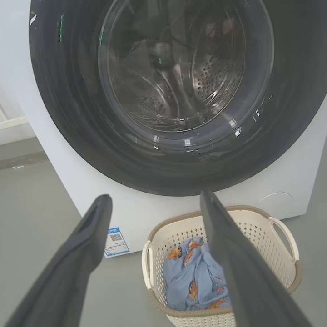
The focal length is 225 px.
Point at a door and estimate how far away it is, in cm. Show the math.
Pixel: (66, 118)
Edges: (42, 98), (323, 98)
Apparent size = 323 - 42 = 281 px
Real size ≈ 46.2 cm
Depth = focal length × real size / apparent size = 225 × 46.2 / 281 = 37.0 cm
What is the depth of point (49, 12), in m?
0.293
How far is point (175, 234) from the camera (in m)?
0.554
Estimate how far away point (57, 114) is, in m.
0.363
